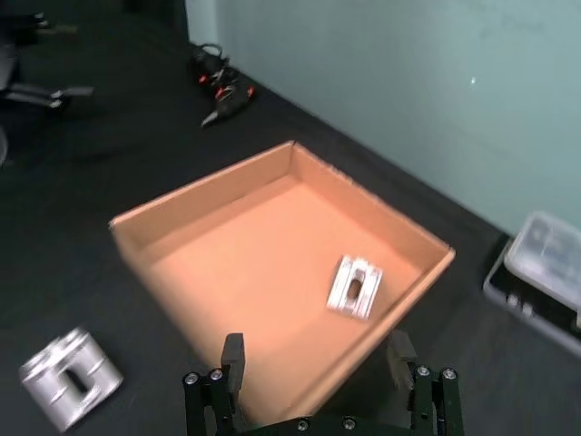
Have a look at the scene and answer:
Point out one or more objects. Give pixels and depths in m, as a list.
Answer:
- angle iron (352, 285): 0.294 m

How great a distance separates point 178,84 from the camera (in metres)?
0.53

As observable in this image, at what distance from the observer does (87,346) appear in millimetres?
220

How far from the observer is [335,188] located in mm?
370

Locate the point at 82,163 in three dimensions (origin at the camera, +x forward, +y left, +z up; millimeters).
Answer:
(379, 222, 59)

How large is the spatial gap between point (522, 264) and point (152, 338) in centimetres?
29.8

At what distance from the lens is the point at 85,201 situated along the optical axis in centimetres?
34.2

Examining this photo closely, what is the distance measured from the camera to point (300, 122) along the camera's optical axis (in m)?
0.50

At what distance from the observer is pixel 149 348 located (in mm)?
252

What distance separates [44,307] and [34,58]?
45.0 cm

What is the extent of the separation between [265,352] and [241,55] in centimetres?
94.8

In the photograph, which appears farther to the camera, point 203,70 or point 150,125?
point 203,70

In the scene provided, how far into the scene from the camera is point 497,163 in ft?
2.07

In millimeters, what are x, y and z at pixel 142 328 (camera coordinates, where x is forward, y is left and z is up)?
(261, 108, -80)

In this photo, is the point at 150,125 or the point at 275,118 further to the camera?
the point at 275,118

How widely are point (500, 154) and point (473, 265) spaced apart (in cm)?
36.5

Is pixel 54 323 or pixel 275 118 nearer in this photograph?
pixel 54 323

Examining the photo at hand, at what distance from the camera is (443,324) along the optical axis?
11.76 inches
